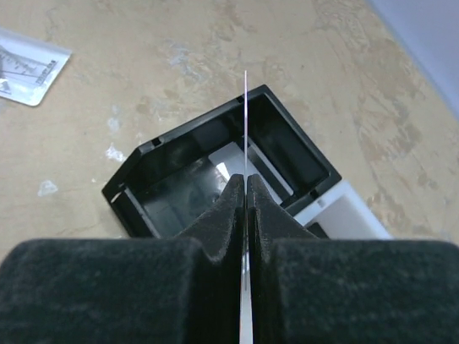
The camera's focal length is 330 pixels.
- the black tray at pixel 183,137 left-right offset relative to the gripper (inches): 2.2 to the left
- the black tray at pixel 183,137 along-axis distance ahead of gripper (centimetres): 10.7
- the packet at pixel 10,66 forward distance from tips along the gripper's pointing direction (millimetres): 212
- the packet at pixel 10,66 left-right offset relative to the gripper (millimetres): 260 to the left
